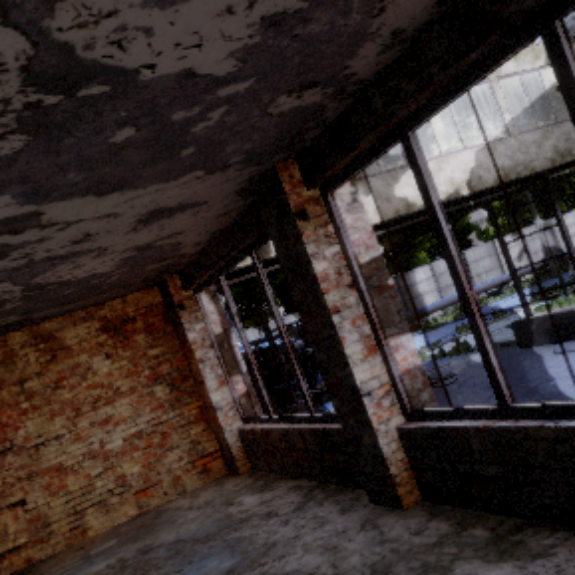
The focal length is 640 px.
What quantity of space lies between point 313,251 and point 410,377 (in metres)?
1.42

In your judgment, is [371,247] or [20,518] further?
[20,518]

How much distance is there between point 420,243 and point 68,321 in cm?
3754

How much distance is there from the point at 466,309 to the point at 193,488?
6.63m

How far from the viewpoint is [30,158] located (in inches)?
139

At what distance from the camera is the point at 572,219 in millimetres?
49197

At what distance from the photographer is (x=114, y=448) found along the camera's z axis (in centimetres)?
938

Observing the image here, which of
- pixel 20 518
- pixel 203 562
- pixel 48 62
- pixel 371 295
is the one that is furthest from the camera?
pixel 20 518

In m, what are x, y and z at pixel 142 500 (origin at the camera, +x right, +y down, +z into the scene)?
(-2.20, 3.26, 9.37)

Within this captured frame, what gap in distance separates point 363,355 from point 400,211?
30.6ft

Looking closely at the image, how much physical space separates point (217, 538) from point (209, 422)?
3474 mm

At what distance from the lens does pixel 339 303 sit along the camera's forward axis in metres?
5.54

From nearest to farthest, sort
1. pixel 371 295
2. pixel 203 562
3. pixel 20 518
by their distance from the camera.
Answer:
pixel 371 295 < pixel 203 562 < pixel 20 518

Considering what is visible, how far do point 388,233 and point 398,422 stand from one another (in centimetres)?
1217

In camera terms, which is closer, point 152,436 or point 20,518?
point 20,518

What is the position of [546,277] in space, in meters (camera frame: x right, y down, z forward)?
(17.72, -0.46, 44.09)

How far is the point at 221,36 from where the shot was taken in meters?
3.04

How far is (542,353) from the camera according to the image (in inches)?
673

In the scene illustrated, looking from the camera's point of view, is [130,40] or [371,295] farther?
[371,295]

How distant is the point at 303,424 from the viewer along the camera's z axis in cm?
746

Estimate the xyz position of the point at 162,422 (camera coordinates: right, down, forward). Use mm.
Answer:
(-1953, 2143, 9727)

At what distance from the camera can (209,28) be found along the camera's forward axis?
2.93 metres

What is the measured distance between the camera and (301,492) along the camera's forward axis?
7.21 metres
